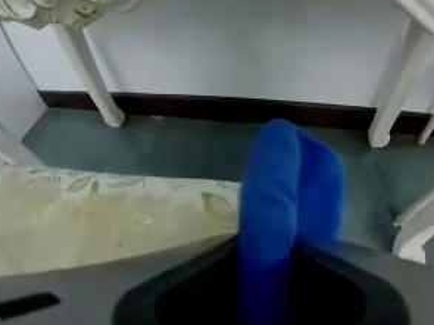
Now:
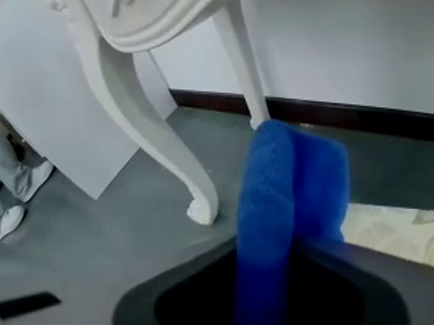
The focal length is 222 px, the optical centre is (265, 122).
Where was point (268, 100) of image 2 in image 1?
[114, 96]
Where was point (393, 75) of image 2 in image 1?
[218, 66]
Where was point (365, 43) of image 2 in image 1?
[186, 38]
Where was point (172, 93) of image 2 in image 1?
[42, 95]
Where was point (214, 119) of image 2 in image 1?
[78, 118]
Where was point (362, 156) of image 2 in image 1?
[203, 141]
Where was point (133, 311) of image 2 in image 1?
on the gripper
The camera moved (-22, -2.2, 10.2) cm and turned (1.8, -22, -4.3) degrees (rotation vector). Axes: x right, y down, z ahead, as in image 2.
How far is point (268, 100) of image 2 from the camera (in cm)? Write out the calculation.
In image 1: (114, 96)
Lens distortion: too large to triangulate
Depth by eye ≈ 77.4 cm
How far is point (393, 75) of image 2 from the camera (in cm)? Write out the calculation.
In image 1: (218, 66)
Lens distortion: too large to triangulate
Depth by eye ≈ 53.7 cm
